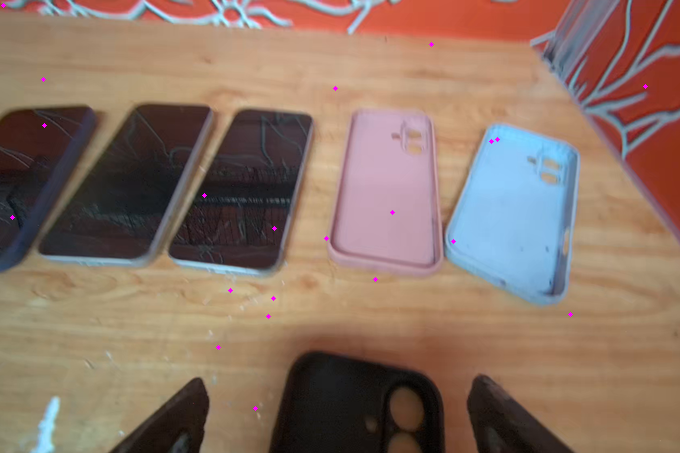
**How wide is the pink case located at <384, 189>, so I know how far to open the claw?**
74 mm.

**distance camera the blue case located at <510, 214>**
195 mm.

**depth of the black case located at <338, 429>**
127 mm.

